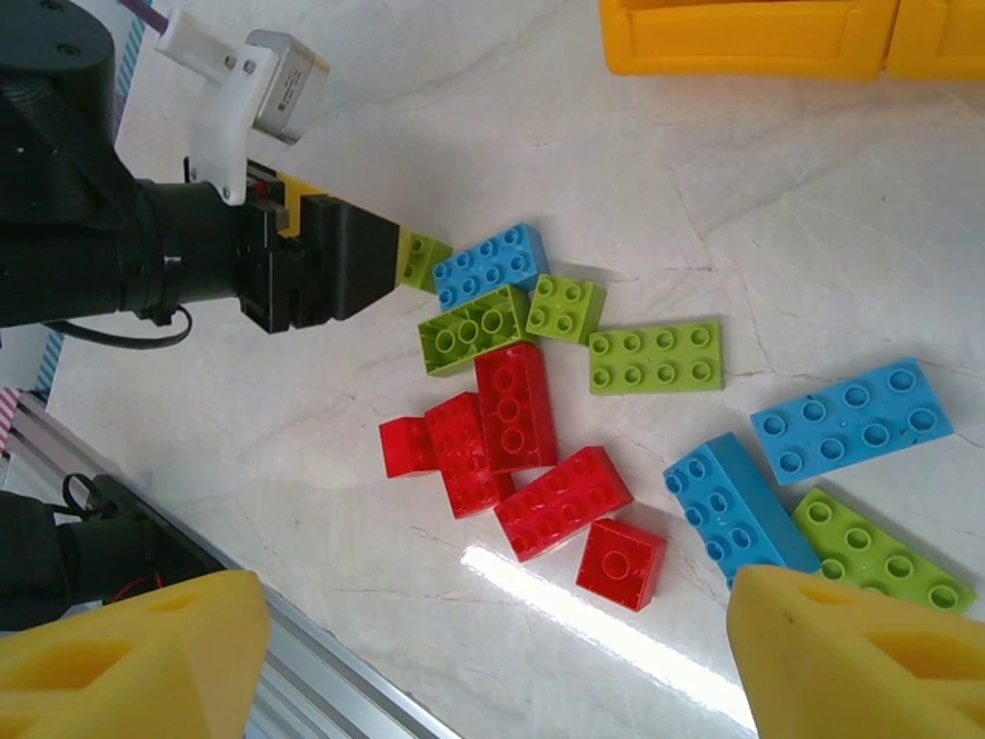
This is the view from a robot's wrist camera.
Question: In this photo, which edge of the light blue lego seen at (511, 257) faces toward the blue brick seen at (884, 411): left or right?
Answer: right

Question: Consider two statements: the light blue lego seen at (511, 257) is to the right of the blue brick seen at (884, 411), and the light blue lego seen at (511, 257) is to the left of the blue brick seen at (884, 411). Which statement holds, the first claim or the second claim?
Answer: the second claim

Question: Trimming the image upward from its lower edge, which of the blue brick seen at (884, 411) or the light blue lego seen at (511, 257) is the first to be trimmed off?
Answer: the blue brick

